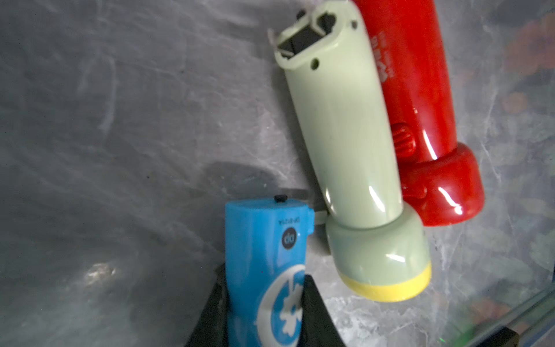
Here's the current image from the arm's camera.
Q: Compute the norm of the vector from the red flashlight at (421, 105) to the point at (347, 159). (in centimetres)
If something is missing from the image, reply skip.
A: 5.0
Q: From the camera, how far is the pale green flashlight (centimetres)? If something is missing from the image, reply skip.
A: 7.7
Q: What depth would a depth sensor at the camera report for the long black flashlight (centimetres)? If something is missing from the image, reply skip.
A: skip
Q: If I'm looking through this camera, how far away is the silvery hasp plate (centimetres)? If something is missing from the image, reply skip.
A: skip
